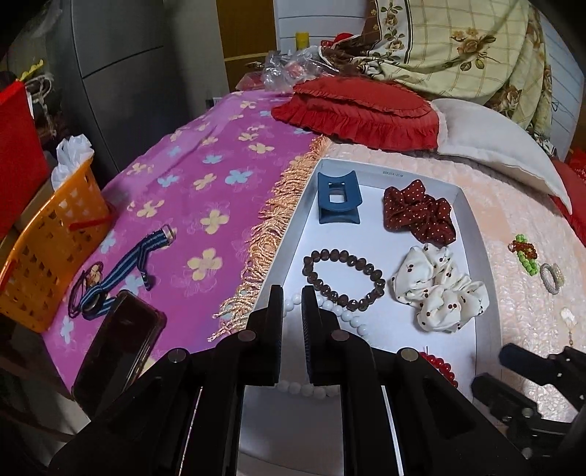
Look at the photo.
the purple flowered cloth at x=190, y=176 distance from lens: 34.7 centimetres
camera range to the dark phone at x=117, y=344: 16.2 centimetres
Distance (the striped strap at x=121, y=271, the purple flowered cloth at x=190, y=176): 19.8 centimetres
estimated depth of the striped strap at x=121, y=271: 22.2 centimetres
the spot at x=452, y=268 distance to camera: 16.4 centimetres
